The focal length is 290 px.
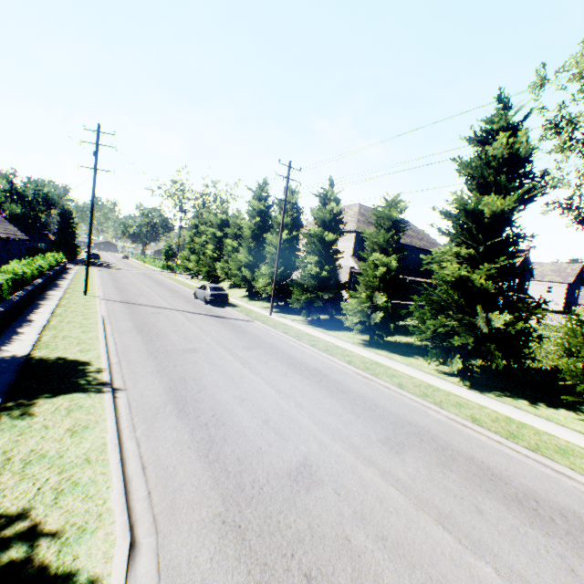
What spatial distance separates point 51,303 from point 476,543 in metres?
21.4

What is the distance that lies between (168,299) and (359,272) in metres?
18.3

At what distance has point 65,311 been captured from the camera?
15.6 meters

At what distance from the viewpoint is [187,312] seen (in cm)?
2031

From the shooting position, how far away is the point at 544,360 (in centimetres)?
1606

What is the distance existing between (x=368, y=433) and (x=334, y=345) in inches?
338

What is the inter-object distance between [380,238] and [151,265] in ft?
234

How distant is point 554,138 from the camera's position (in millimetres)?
23391

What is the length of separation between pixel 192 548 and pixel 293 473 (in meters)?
2.22

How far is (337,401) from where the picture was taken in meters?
9.13

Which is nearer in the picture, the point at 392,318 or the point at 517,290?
the point at 392,318

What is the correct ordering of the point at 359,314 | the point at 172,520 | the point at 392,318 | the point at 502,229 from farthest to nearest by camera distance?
the point at 392,318
the point at 359,314
the point at 502,229
the point at 172,520

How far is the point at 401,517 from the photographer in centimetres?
493

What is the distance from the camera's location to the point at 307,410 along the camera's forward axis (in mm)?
8328

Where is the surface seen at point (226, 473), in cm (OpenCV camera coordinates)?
(-122, 338, 545)

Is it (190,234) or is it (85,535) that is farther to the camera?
(190,234)

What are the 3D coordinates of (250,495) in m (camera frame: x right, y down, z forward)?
(-0.71, 3.48, 4.98)

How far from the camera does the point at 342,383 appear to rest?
10766 millimetres

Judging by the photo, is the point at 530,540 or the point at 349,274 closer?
the point at 530,540

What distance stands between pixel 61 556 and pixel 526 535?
693cm

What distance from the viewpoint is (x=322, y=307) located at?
853 inches

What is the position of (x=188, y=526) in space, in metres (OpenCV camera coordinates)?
(-1.51, 3.43, 4.27)

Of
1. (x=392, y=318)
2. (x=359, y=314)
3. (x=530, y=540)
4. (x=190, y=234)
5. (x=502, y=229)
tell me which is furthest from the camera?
(x=190, y=234)
